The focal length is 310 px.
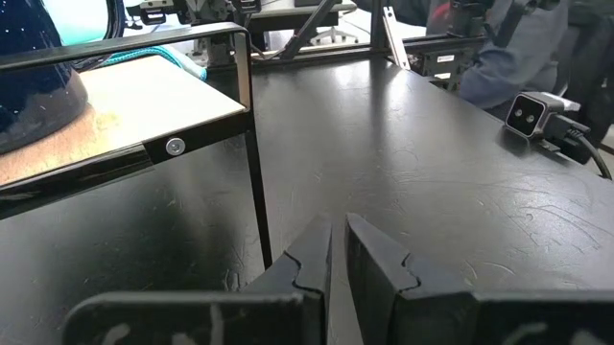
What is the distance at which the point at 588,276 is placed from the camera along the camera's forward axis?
22.0cm

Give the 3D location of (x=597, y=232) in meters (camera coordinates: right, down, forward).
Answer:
(0.236, 0.046, 0.252)

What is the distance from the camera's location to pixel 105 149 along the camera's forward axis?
11.6 cm

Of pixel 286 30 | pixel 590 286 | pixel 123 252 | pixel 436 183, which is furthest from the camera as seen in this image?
pixel 286 30

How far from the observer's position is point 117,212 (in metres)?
0.31

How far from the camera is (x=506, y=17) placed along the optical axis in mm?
677

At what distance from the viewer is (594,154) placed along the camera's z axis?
1.049 feet

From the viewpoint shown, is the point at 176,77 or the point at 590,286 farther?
the point at 590,286

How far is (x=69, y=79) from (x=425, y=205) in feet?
0.90

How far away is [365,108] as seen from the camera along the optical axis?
18.77 inches

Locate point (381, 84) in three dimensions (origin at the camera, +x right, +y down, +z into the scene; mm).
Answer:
(129, -165, 559)

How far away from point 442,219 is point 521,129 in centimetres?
20.3

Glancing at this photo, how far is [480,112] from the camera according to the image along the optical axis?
446mm

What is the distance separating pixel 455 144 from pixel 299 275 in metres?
0.36

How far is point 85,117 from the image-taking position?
0.14m

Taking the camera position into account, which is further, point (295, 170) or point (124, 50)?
point (295, 170)

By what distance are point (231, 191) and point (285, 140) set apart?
0.11m

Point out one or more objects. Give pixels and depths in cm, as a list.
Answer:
- navy mug (35,81): 12.3 cm
